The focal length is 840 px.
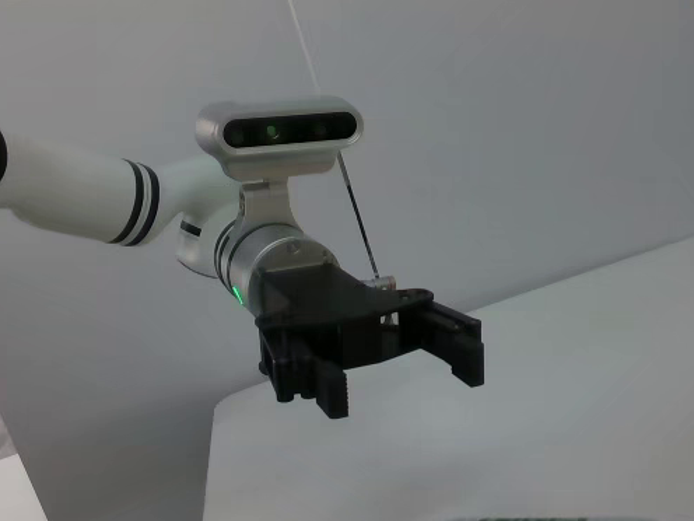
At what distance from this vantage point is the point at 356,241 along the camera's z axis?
889mm

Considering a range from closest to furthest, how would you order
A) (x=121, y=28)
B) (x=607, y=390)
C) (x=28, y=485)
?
(x=607, y=390) → (x=121, y=28) → (x=28, y=485)

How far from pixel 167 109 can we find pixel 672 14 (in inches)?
20.47

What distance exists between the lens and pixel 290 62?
32.82 inches

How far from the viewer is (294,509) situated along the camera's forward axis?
612 millimetres

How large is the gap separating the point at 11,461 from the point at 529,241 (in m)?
1.080

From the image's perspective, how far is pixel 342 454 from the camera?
67.2 centimetres

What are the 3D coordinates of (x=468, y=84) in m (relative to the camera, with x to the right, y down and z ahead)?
(0.124, -0.180, 0.860)

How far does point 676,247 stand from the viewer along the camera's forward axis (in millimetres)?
913

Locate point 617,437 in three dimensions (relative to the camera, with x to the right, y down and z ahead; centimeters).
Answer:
(18.2, 11.9, 56.9)

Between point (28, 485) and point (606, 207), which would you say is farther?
point (28, 485)

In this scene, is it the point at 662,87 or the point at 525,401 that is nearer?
the point at 525,401

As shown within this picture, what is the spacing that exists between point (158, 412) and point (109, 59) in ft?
1.165

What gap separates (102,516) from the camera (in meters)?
0.898

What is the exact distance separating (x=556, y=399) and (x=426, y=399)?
120 millimetres

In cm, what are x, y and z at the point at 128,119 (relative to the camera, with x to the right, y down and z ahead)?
(-20.9, -13.5, 81.8)

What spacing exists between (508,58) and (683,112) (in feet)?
0.661

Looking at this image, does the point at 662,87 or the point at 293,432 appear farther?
the point at 662,87

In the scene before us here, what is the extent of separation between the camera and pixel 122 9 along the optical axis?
0.792m

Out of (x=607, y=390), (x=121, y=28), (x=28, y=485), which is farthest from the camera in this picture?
(x=28, y=485)

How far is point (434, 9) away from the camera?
2.742 ft

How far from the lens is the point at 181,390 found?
885mm

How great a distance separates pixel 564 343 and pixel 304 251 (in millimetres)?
342
